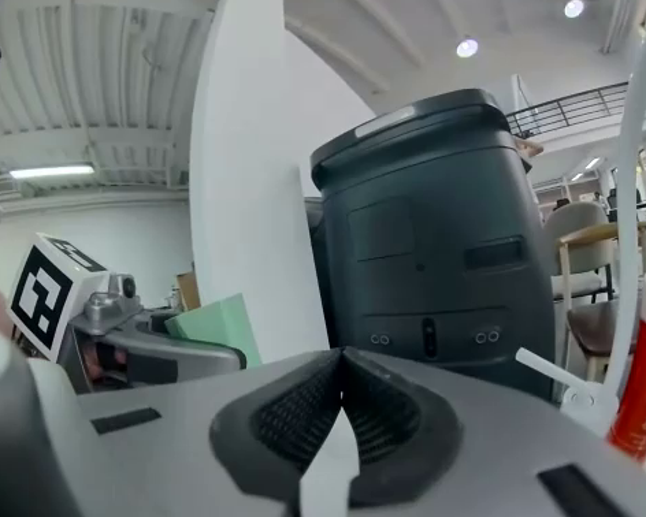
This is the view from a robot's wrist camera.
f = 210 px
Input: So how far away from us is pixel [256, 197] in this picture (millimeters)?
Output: Roughly 425 millimeters from the viewpoint.
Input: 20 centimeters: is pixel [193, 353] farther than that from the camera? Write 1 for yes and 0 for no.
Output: 0
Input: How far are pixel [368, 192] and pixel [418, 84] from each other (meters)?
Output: Around 6.068 meters.
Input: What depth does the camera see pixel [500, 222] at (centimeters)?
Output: Around 30.2 centimeters.
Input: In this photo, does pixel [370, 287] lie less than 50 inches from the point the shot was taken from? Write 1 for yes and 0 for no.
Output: 1
